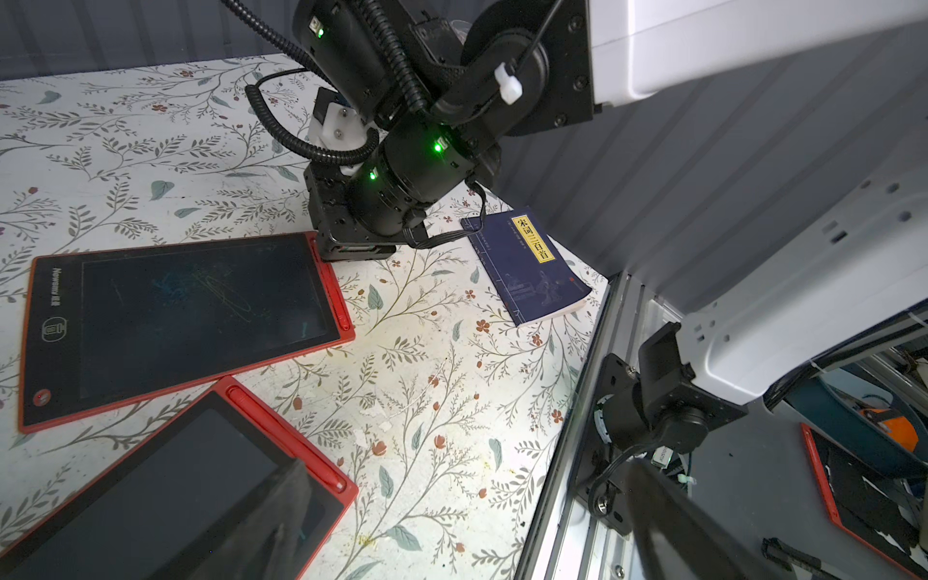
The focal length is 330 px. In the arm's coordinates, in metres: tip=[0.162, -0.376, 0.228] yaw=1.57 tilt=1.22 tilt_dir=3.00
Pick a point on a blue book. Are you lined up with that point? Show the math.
Blue book: pixel (539, 286)
Going straight down, the gripper lands at: (364, 549)
Offset right in the image ≈ 0.188 m
Offset up in the image ≈ 0.286 m
Image right, in the arm's axes = (cos(yaw), sin(yaw)) = (cos(1.57), sin(1.57)) = (0.001, 1.000)
Image up, in the arm's axes = (-sin(yaw), cos(yaw)) = (-1.000, 0.001)
Move = offset right × image right + offset up × image up = 0.188 × (0.001, 1.000) + 0.286 × (-1.000, 0.001) = (-0.286, 0.188) m
Target = tip + move = (0.162, -0.376) + (-0.286, 0.188) = (-0.124, -0.188) m
Length of the move = √((-0.286)² + 0.188²) = 0.342 m
Lined up (within 0.02 m)? 0.342 ≥ 0.02, so no
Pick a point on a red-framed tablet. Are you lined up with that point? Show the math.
Red-framed tablet: pixel (146, 321)
Going straight down, the gripper lands at: (364, 549)
Offset right in the image ≈ -0.209 m
Offset up in the image ≈ 0.138 m
Image right, in the arm's axes = (cos(yaw), sin(yaw)) = (cos(1.57), sin(1.57)) = (0.001, 1.000)
Image up, in the arm's axes = (-sin(yaw), cos(yaw)) = (-1.000, 0.001)
Move = offset right × image right + offset up × image up = -0.209 × (0.001, 1.000) + 0.138 × (-1.000, 0.001) = (-0.138, -0.209) m
Target = tip + move = (0.162, -0.376) + (-0.138, -0.209) = (0.024, -0.585) m
Length of the move = √((-0.138)² + (-0.209)²) = 0.250 m
Lined up (within 0.02 m)? 0.250 ≥ 0.02, so no
